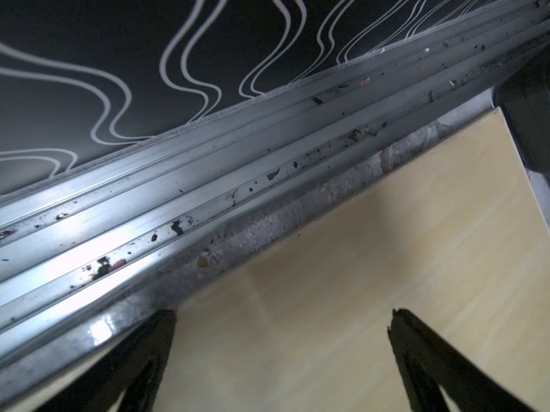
For the surface at (116, 91) versus the surface at (165, 174), closer to the camera is the surface at (116, 91).
Relative to the camera, the surface at (537, 399) sits at a depth of 162 millimeters.
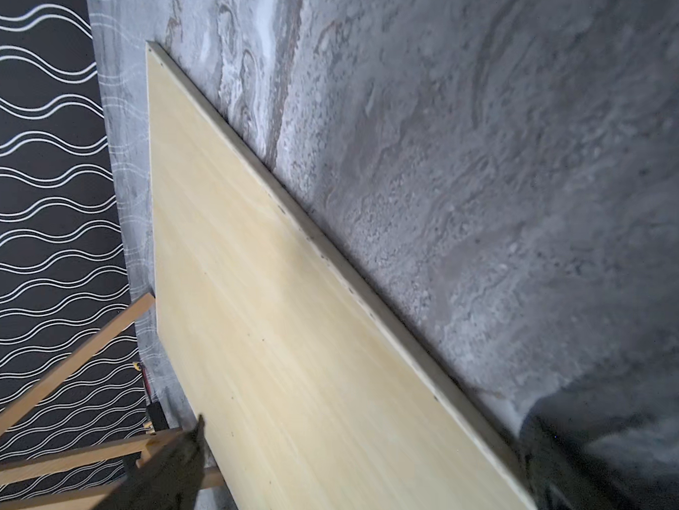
For the surface at (163, 213) versus the surface at (373, 230), closer to the camera is the surface at (373, 230).
Relative to the camera, the surface at (153, 104) sits at a depth of 231 millimeters.
